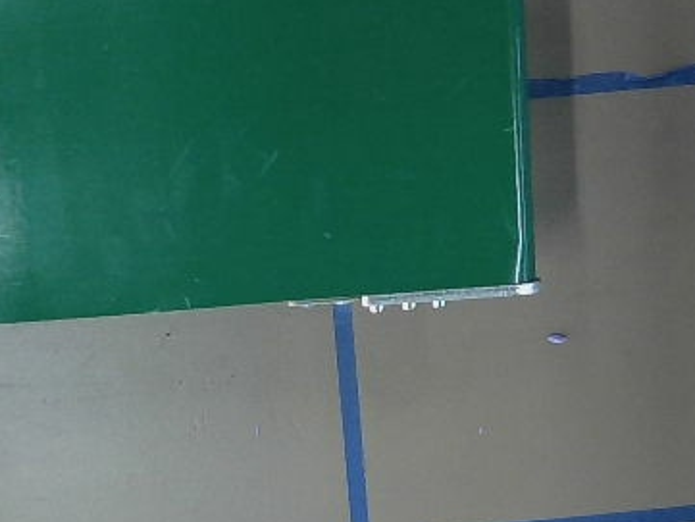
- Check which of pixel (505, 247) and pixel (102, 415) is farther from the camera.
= pixel (102, 415)
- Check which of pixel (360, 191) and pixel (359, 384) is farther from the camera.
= pixel (359, 384)
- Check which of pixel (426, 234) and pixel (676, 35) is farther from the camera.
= pixel (676, 35)
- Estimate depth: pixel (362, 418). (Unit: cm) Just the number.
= 48.1
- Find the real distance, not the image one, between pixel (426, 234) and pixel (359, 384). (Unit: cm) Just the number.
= 11.9
